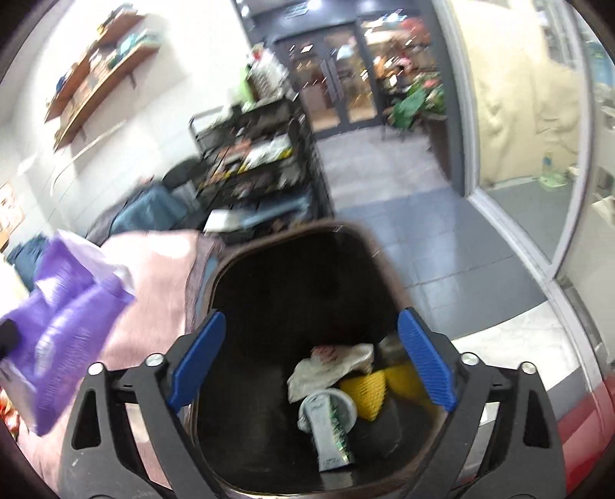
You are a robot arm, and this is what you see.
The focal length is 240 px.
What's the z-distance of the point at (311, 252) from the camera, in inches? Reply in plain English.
The depth of the point at (311, 252) is 13 inches.
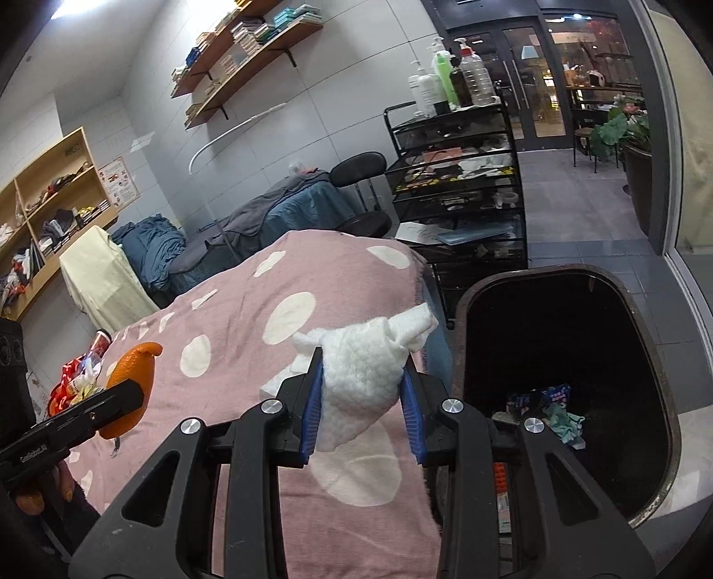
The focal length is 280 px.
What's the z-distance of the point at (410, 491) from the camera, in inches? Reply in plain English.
The depth of the point at (410, 491) is 6 inches.
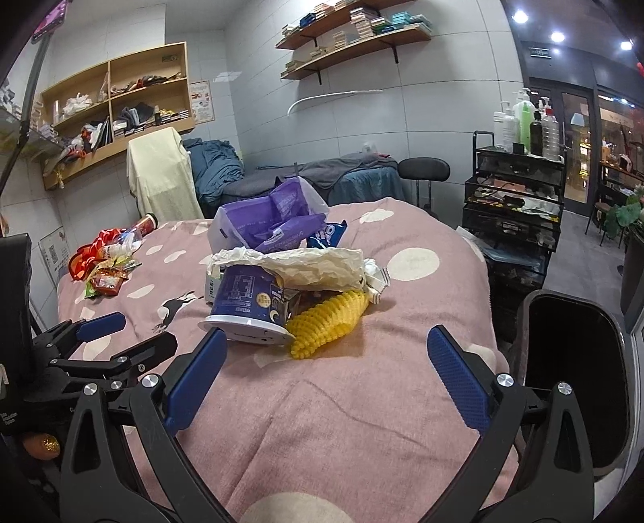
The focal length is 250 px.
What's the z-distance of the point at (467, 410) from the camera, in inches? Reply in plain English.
The depth of the point at (467, 410) is 3 inches.
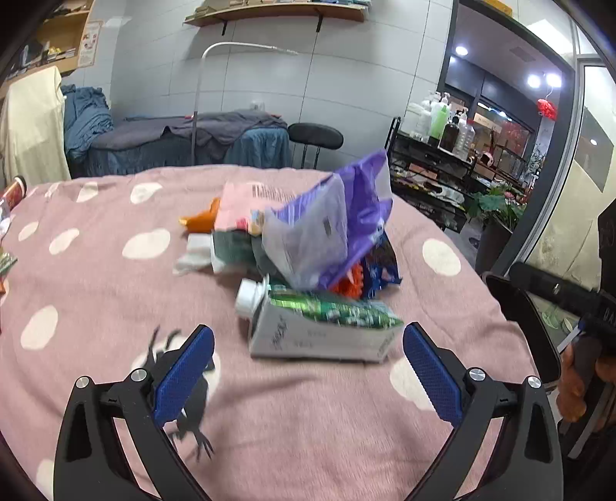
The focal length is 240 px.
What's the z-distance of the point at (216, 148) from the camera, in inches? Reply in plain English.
The depth of the point at (216, 148) is 31 inches.
